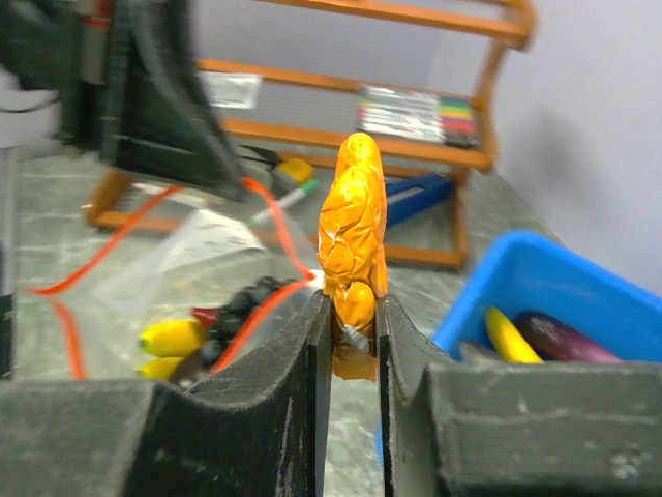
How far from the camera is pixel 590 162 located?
58.6 centimetres

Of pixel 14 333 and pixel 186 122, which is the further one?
pixel 14 333

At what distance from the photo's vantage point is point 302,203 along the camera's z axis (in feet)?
2.148

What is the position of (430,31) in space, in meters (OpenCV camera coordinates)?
(0.187, -0.406, 0.821)

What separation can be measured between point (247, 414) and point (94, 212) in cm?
61.9

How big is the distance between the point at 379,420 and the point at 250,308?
20.0 centimetres

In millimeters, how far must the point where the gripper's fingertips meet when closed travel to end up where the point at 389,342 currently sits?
52

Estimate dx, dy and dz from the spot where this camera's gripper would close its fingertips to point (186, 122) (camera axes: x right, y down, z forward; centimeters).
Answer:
(-9.1, -9.0, 11.6)

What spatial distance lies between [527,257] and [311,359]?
449 millimetres

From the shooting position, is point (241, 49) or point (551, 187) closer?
point (551, 187)

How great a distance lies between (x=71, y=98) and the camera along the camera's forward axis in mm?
248

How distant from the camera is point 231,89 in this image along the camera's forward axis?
0.563 m

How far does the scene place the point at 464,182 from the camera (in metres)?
0.616

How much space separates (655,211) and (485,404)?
62.1 centimetres

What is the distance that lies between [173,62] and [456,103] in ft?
1.338

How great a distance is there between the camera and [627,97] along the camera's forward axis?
515 millimetres

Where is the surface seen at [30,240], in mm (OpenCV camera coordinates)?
(-375, -10, 598)

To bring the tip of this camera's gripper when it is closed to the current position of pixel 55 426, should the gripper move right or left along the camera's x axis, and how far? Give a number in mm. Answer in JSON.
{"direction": "left", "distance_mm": 28}

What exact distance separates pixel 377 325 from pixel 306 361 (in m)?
0.035

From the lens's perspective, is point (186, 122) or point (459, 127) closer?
point (186, 122)

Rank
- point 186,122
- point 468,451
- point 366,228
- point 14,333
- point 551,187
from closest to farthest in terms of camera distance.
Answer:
point 468,451 < point 366,228 < point 186,122 < point 14,333 < point 551,187

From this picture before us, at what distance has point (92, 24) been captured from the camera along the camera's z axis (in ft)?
0.747

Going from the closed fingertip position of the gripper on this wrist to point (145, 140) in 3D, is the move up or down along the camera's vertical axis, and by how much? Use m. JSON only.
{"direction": "up", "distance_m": 0.082}

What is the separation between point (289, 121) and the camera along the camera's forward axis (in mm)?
531

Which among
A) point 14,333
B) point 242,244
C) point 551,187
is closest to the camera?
point 242,244

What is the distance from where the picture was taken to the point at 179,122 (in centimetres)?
26.5

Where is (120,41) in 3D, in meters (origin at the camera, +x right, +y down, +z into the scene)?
(-0.105, -0.104, 0.234)
